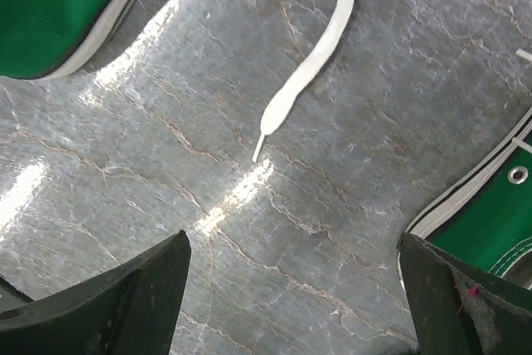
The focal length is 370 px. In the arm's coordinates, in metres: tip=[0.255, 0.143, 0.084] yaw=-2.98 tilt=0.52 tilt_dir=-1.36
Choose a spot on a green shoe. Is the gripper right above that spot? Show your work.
Green shoe: pixel (59, 9)
Spot straight below the gripper: (298, 182)
Error right in the image ~ -0.096 m
Error up in the image ~ 0.089 m
Image right, in the arm's axes = (cos(yaw), sin(yaw)) = (cos(-2.98), sin(-2.98)) = (-0.987, -0.161)
Image up, in the arm's axes = (-sin(yaw), cos(yaw)) = (0.161, -0.987)
Move = error right * image right + error up * image up = -0.096 * (-0.987, -0.161) + 0.089 * (0.161, -0.987) = (0.109, -0.072) m
Goal = tip + move = (0.255, 0.143) + (0.109, -0.072) = (0.364, 0.071) m
Distance to move = sqrt(0.109**2 + (-0.072)**2) = 0.131 m
Lined up (within 0.02 m)? 0.131 >= 0.02, so no
